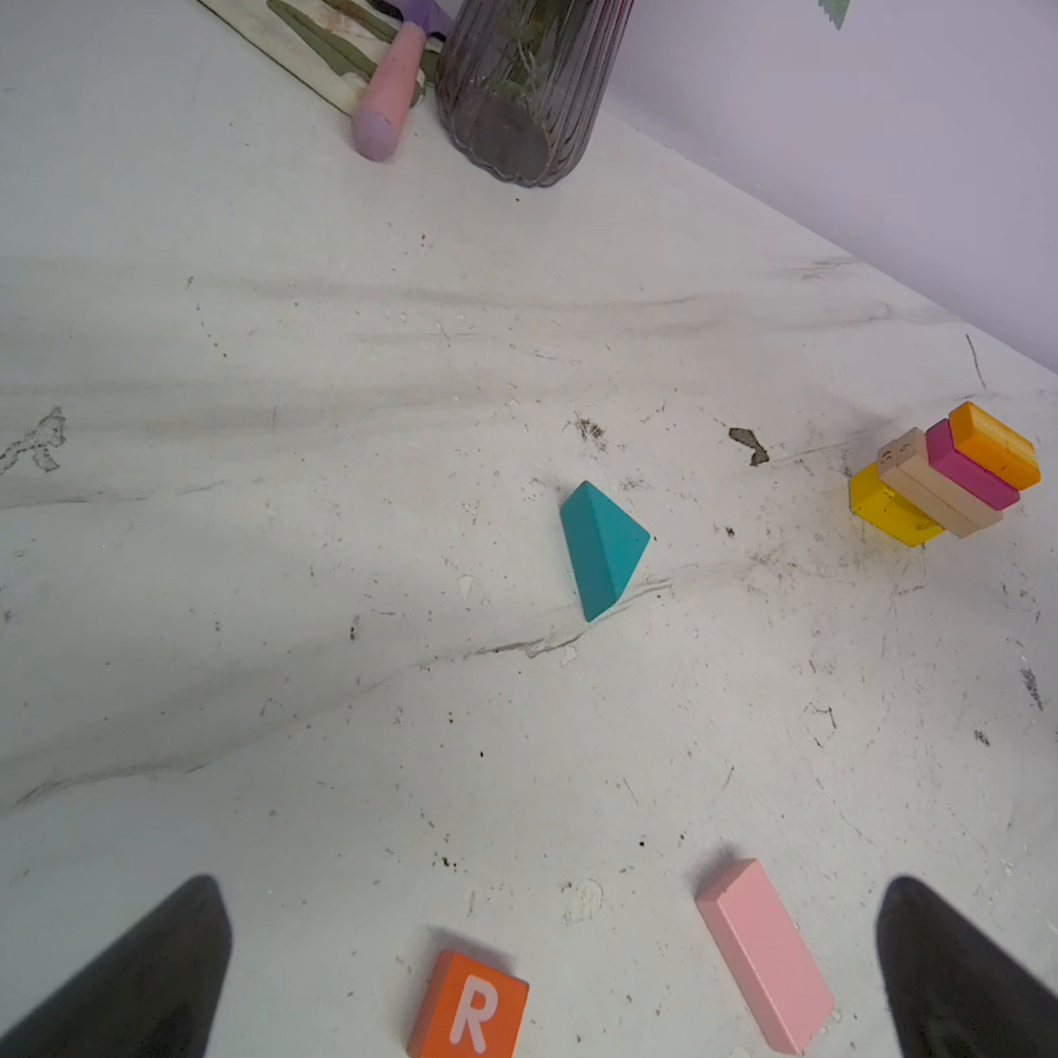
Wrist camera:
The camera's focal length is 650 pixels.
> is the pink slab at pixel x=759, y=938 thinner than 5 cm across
yes
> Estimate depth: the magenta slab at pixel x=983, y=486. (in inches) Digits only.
15.7
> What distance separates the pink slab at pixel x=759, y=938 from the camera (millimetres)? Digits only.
265
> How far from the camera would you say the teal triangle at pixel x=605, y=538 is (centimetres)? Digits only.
29.9
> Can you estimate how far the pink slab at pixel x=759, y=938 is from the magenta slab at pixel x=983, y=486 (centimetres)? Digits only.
28.9
